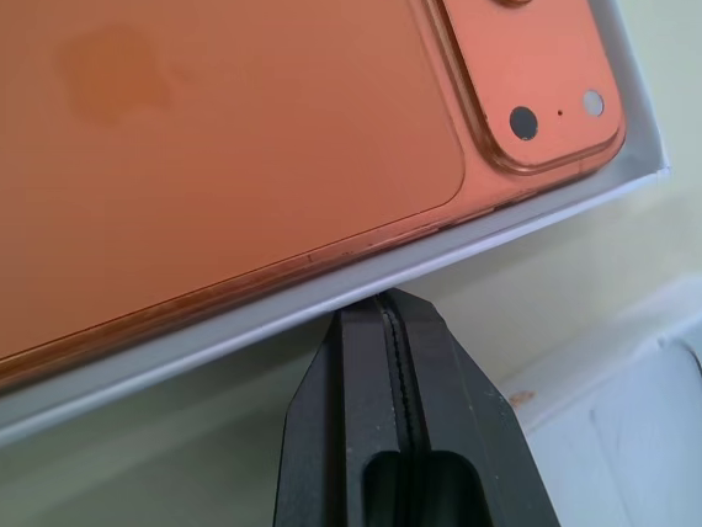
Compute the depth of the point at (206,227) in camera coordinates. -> about 7.6 cm
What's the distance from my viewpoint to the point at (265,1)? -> about 8.4 cm
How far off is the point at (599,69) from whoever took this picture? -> about 10.5 cm
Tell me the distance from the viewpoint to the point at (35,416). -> about 6.5 cm
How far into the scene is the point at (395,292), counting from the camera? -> about 8.5 cm
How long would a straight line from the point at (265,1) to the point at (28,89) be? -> about 4.1 cm
